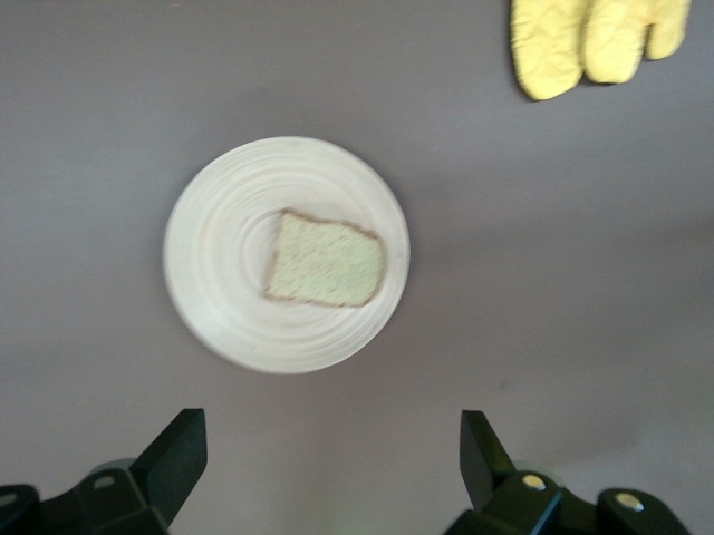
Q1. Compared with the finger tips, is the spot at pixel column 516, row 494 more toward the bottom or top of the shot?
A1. bottom

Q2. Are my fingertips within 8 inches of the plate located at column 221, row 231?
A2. no

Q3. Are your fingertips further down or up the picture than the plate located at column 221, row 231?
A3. down

